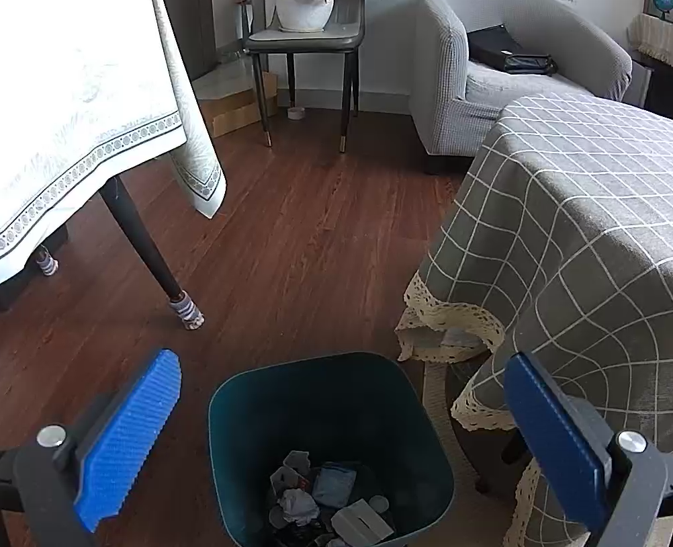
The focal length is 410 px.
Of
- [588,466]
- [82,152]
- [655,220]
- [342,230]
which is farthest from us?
[342,230]

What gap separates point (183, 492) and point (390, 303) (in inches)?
23.04

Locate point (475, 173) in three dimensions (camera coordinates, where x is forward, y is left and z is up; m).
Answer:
(0.384, -0.138, 0.097)

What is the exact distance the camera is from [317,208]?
1.212 metres

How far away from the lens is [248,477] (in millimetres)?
513

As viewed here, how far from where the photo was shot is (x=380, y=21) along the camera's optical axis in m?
1.513

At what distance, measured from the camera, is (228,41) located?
2.692 m

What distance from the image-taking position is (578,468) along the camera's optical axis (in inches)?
2.71

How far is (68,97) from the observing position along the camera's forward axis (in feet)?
1.193

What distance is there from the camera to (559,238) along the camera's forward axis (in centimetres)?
28.2

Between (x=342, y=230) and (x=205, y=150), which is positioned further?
(x=342, y=230)

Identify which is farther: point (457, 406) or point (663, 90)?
point (663, 90)

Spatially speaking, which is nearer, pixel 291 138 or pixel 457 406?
pixel 457 406

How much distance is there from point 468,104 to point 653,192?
936 mm

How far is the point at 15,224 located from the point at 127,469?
1.222 feet

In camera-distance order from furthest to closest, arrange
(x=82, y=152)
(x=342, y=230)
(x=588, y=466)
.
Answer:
(x=342, y=230) > (x=82, y=152) > (x=588, y=466)

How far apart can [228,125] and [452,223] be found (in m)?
1.496

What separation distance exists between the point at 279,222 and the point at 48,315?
69.6cm

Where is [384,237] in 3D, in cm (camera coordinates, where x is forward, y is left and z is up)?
(110.5, -12.9, 9.6)

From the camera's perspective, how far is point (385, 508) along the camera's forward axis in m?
0.563

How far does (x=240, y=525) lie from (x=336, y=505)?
223mm

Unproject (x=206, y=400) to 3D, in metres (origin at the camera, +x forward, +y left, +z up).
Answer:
(0.730, 0.244, -0.243)

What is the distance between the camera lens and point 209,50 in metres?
2.526
